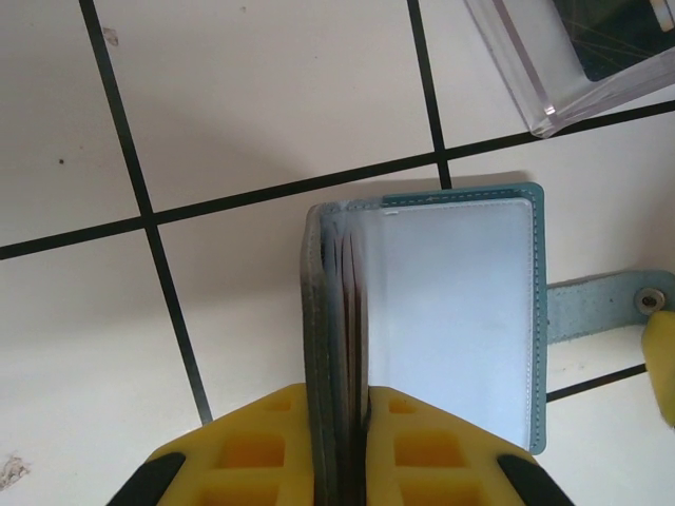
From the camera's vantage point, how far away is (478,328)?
0.151 m

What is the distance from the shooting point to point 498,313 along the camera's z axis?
15.1 centimetres

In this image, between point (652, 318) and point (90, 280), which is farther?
point (652, 318)

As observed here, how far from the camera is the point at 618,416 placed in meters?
0.169

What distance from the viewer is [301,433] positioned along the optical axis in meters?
0.069

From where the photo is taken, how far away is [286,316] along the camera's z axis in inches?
5.65

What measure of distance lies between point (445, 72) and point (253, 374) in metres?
0.123

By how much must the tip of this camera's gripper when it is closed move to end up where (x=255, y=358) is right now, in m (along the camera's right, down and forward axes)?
(-0.029, 0.001, 0.050)

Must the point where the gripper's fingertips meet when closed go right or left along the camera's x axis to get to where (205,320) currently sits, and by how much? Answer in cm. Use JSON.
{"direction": "left", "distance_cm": 4.5}

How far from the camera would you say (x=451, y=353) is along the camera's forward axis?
151mm

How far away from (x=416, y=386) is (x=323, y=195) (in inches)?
3.00

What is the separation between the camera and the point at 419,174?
144 mm

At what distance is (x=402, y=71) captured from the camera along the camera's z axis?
13.9 cm

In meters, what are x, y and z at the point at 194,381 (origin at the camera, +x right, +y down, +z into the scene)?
(-0.048, 0.043, 0.141)

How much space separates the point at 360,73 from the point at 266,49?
0.031 meters

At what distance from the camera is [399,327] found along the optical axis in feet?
0.480

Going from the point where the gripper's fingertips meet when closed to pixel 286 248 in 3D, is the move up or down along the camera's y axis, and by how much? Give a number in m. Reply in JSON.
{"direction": "up", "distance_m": 0.037}

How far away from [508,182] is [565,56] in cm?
4.9

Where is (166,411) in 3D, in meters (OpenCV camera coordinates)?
(-0.058, 0.053, 0.141)

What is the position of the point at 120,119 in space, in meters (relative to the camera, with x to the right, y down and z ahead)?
(-0.066, -0.042, 0.128)

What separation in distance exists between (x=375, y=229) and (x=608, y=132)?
3.76 inches

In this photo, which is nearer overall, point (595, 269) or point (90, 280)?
point (90, 280)

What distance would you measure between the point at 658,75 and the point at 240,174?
0.514 feet

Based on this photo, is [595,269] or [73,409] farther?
[595,269]

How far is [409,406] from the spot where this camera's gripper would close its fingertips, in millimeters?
20
